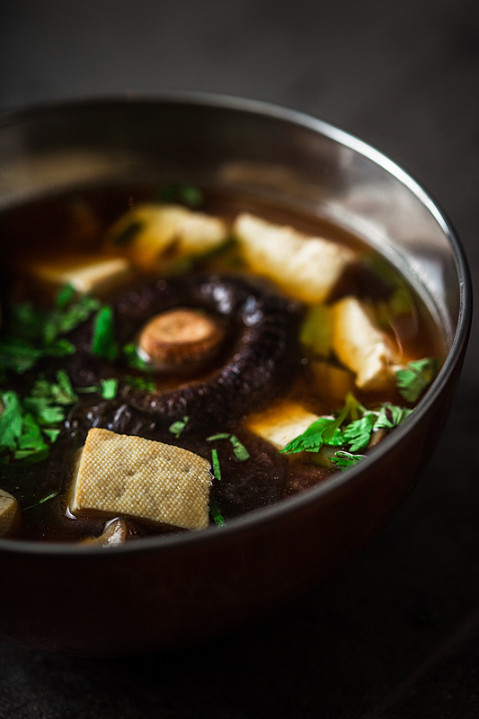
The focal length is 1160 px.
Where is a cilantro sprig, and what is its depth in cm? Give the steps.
Position in the image: (347, 430)
Edges: (283, 453), (412, 410)
Apparent span = √((412 − 283)² + (453 − 410)²) = 136 px
Real span ≈ 3.1 cm
Depth = focal length × real span / apparent span = 1160 × 3.1 / 136 = 26.4 cm
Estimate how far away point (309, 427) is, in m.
0.271
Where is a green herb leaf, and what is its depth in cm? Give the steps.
Position in the image: (315, 437)
Edges: (281, 452), (337, 426)
Apparent span = √((337 − 281)² + (452 − 426)²) = 62 px
Real span ≈ 1.4 cm
Depth = focal length × real span / apparent span = 1160 × 1.4 / 62 = 26.2 cm
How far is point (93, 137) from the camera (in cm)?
36.2
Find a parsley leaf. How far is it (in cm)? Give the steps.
Position in the image: (104, 334)
Edges: (102, 306), (105, 359)
Apparent span = √((105 − 102)² + (359 − 306)²) = 53 px
Real span ≈ 1.4 cm
Depth = focal length × real span / apparent span = 1160 × 1.4 / 53 = 30.6 cm
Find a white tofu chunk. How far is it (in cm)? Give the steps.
Position in the image: (142, 481)
Edges: (77, 466), (208, 495)
Apparent span = √((208 − 77)² + (495 − 466)²) = 134 px
Real span ≈ 2.9 cm
Depth = focal length × real span / apparent span = 1160 × 2.9 / 134 = 25.1 cm
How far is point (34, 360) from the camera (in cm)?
29.8
